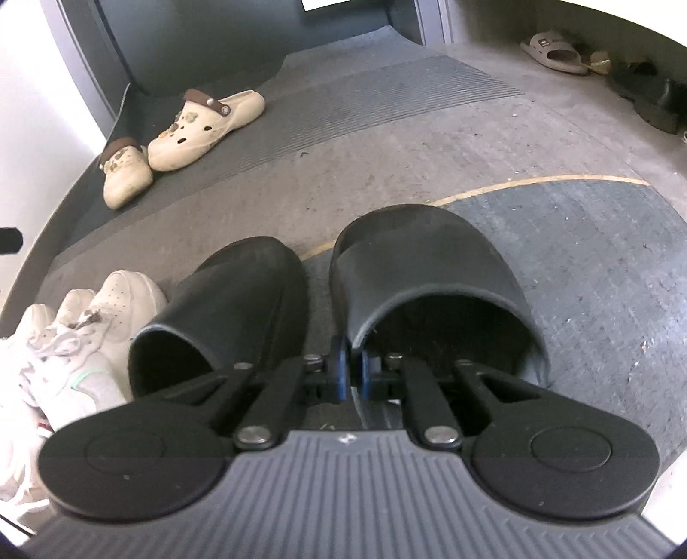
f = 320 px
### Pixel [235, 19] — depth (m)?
It's 0.702 m away.

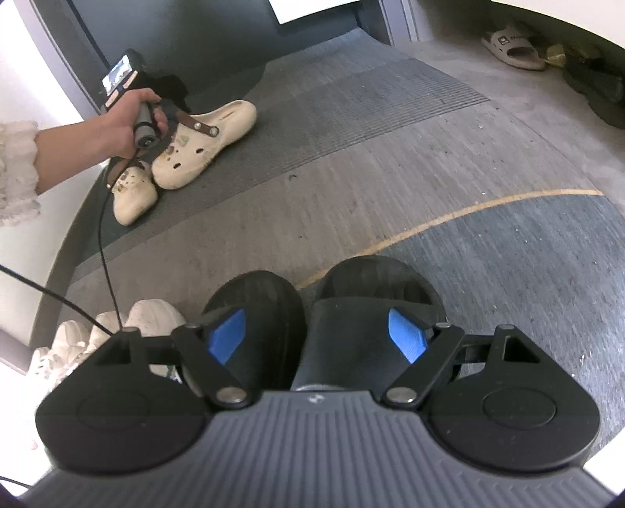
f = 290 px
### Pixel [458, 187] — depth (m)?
It's 0.315 m away.

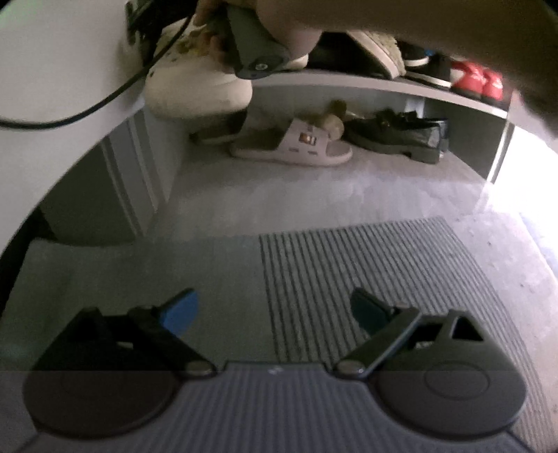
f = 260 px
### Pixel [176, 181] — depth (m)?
It's 0.495 m away.

